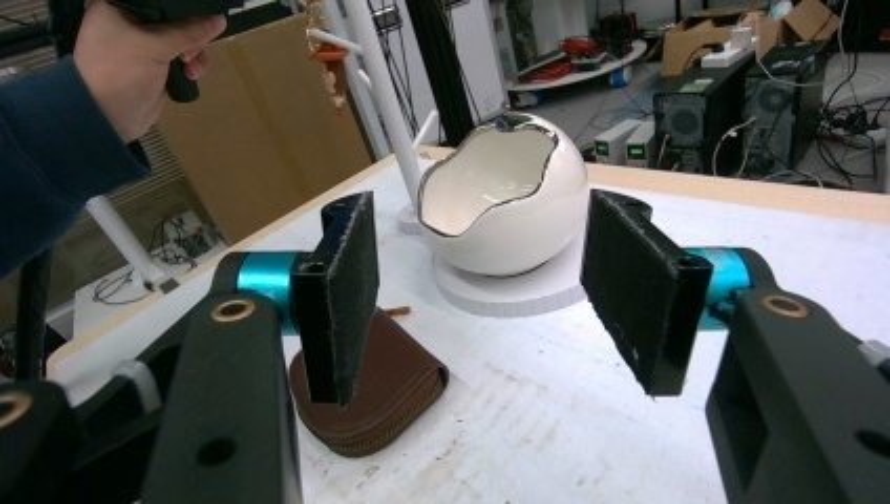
Query: If the white egg-shaped bowl at column 532, row 217 marks the destination, how far should the wallet at column 404, row 374 travel left/right, up/down and forward/back as the camera sees it? [centimeters] Round it. Count right and down and forward as positive.
Result: (+8, -10, +2)
Query: With fingers that open to 20 centimeters, is the white egg-shaped bowl at column 532, row 217 narrow enough for the gripper to close around it? (yes/no)
Result: yes
